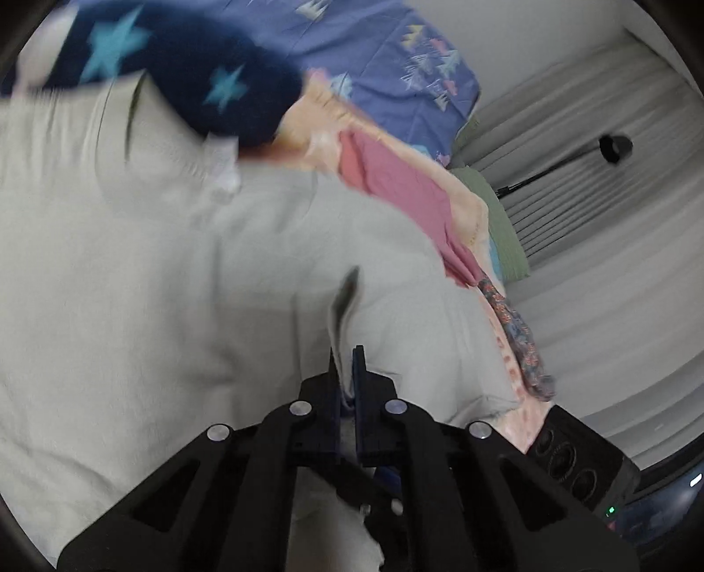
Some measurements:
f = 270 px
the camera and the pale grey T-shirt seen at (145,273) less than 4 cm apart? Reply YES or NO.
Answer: NO
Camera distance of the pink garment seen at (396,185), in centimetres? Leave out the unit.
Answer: 32.0
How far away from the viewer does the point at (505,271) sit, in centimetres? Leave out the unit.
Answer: 85.2
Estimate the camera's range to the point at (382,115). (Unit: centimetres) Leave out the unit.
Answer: 74.3
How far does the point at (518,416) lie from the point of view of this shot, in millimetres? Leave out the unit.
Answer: 290
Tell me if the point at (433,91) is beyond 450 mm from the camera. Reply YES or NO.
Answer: YES
